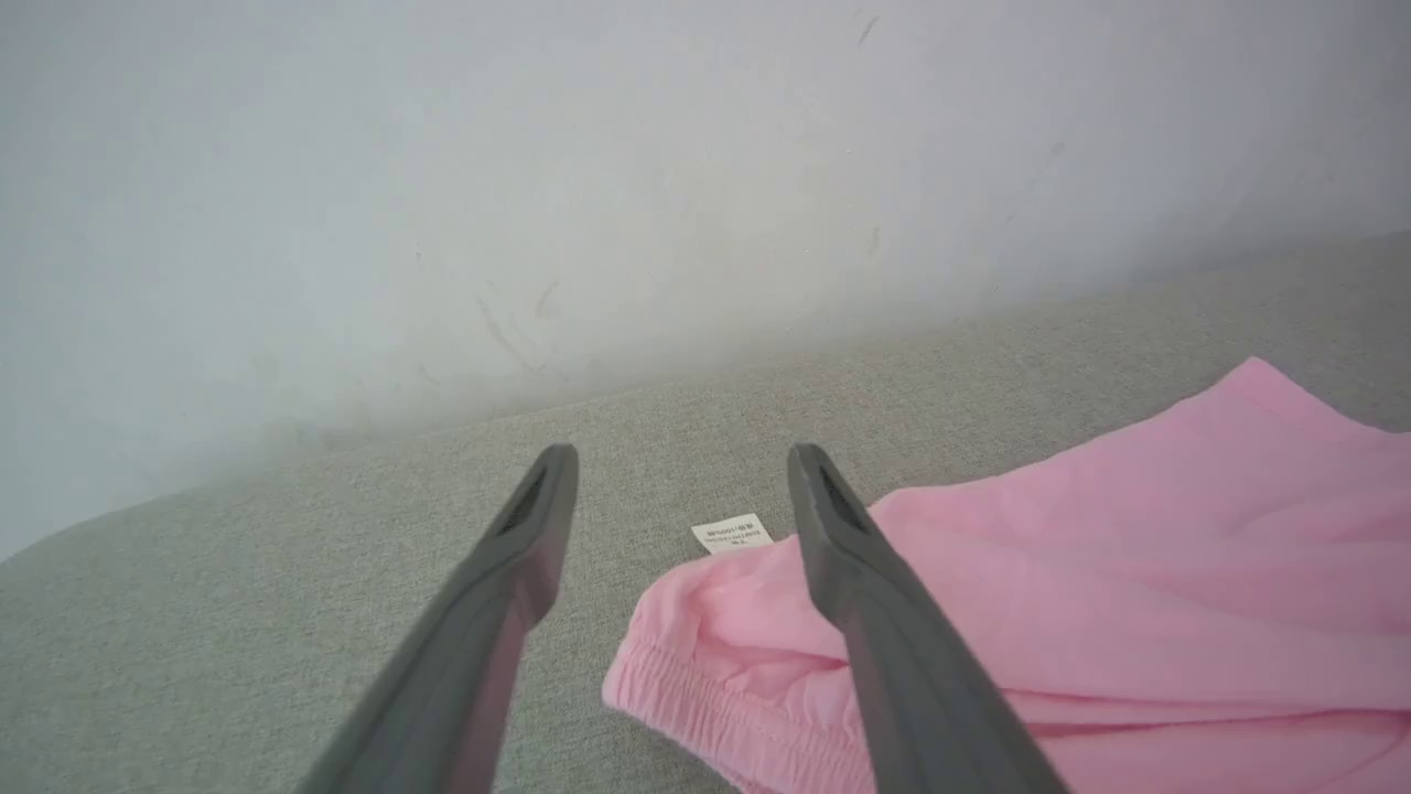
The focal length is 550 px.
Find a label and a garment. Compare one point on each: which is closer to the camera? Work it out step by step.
Label: at (733, 533), depth ≈ 22.2 cm
Garment: at (1102, 597), depth ≈ 18.7 cm
Depths: 18.7 < 22.2
Closer to the camera: garment
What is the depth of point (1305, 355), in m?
0.29
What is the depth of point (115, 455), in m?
0.37
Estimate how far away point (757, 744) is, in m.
0.16
